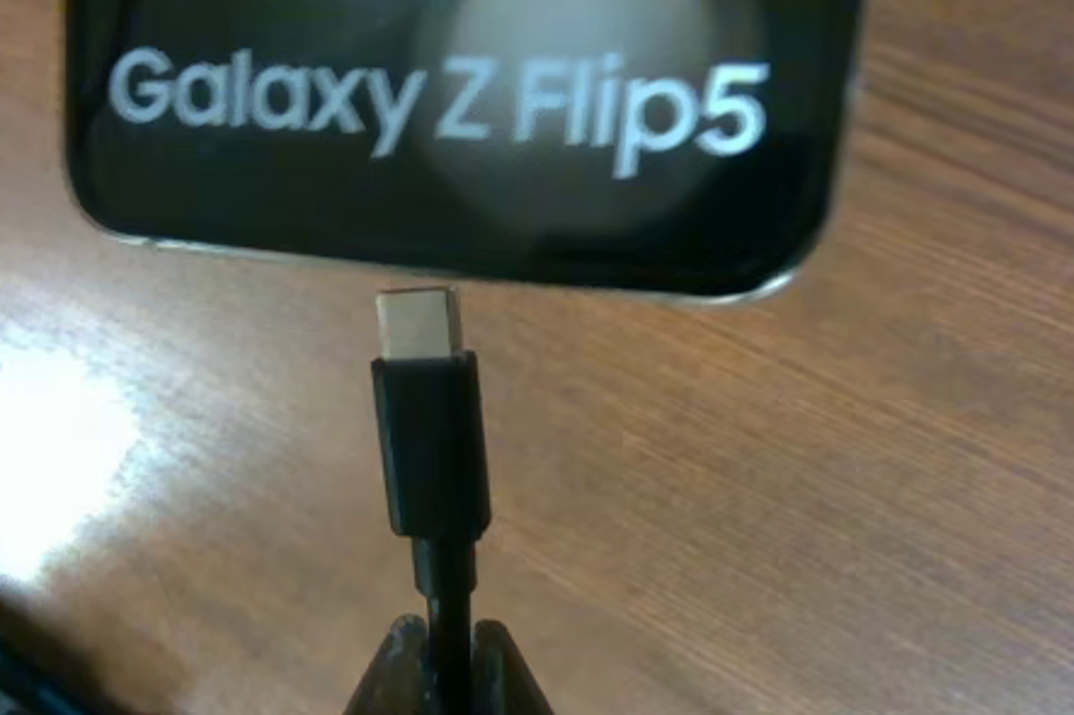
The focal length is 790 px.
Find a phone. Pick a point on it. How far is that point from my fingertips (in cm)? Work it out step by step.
Where the fingertips would meet: pixel (459, 657), depth ≈ 9.5 cm
Phone: pixel (534, 107), depth ≈ 6.3 cm
Ahead = object depth − fingertip depth = 6.3 − 9.5 = -3.2 cm
Right of the fingertips ≈ 0.6 cm
Down from the fingertips ≈ -5.6 cm
Total distance = √(ahead² + right² + down²) = √((-3.2)² + 0.6² + (-5.6)²) = 6.5 cm
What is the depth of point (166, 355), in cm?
33.6
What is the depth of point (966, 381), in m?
0.24
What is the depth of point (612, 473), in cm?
27.7
